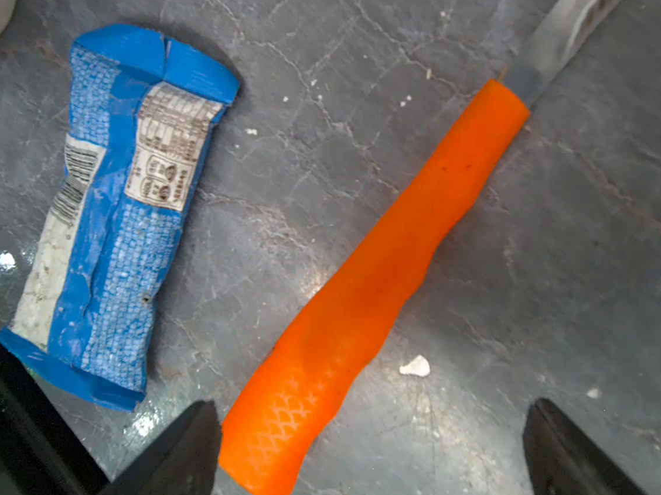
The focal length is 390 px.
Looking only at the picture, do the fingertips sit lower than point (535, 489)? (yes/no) No
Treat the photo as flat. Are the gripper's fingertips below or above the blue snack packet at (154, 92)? Below
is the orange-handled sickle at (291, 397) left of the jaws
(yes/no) Yes
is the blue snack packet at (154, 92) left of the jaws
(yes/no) Yes
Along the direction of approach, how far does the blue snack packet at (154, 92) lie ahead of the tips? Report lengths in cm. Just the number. 7.2
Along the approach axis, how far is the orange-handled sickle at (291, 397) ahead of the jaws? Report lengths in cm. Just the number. 2.2
